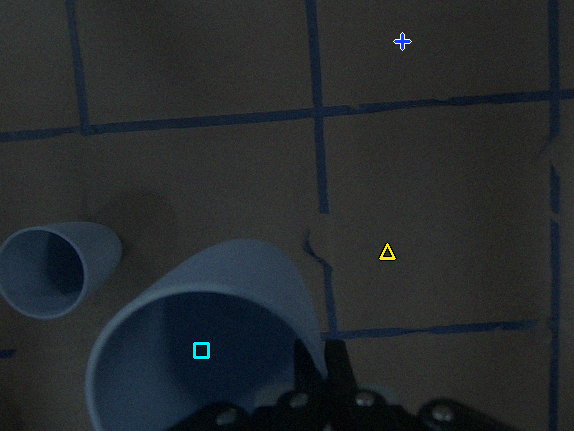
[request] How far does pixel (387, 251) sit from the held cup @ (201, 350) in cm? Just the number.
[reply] 27.6
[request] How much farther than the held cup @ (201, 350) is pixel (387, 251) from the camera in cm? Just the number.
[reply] 23.4
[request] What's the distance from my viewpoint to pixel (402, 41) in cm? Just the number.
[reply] 40.8
